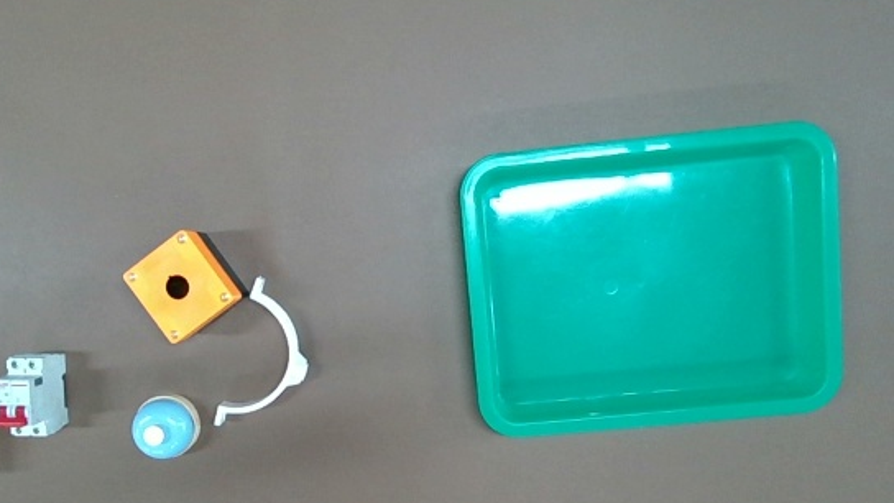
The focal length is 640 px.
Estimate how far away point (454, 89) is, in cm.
59.6
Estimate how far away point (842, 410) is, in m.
0.604
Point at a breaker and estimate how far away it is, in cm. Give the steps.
Location: (30, 403)
Endpoints: (30, 355), (30, 436)
Span in the image = 436 − 355 = 81 px
True span ≈ 7.6 cm
Distance from the camera = focal length × true span ÷ span in the image = 640 × 7.6 ÷ 81 = 60.0 cm
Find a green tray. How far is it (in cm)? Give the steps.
Location: (654, 276)
Endpoints: (470, 295), (839, 263)
Span in the image = √((839 − 470)² + (295 − 263)²) = 370 px
True span ≈ 32.8 cm
Distance from the camera = focal length × true span ÷ span in the image = 640 × 32.8 ÷ 370 = 56.7 cm
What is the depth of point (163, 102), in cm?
61.4
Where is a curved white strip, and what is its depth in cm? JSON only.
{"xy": [296, 370], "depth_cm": 61.5}
